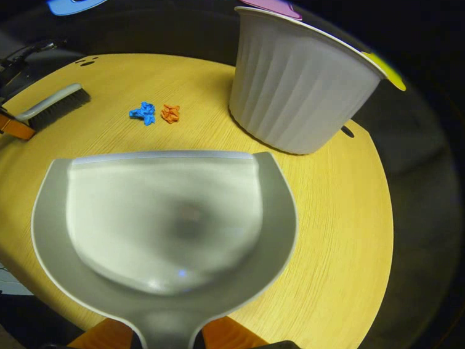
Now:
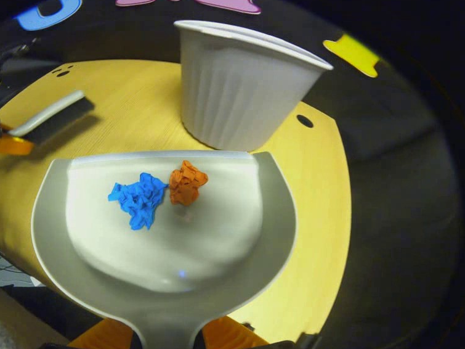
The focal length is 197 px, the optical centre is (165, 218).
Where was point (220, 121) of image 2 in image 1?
[284, 112]
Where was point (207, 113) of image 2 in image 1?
[269, 102]
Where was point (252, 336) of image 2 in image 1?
on the gripper
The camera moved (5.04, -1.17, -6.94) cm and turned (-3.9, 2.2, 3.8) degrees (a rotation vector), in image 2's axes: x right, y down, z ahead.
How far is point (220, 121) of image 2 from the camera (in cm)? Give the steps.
Match in image 1: (284, 112)
Lens distortion: too large to triangulate
Depth by eye ≈ 23.7 cm
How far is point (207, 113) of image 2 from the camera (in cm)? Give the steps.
Match in image 1: (269, 102)
Lens distortion: too large to triangulate
Depth by eye ≈ 23.9 cm
